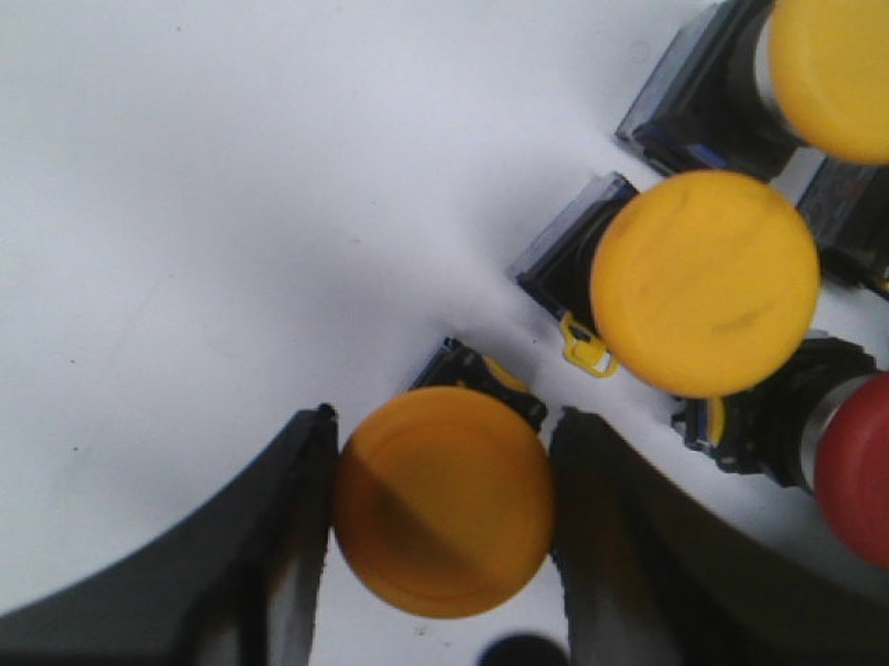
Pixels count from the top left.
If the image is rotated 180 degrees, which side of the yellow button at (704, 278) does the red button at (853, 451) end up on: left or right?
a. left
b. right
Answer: a
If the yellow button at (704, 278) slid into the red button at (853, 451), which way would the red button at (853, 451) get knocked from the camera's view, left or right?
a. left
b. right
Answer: b
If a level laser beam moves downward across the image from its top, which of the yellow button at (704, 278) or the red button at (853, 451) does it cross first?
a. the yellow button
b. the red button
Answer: a
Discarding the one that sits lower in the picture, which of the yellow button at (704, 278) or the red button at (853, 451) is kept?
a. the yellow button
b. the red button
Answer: a
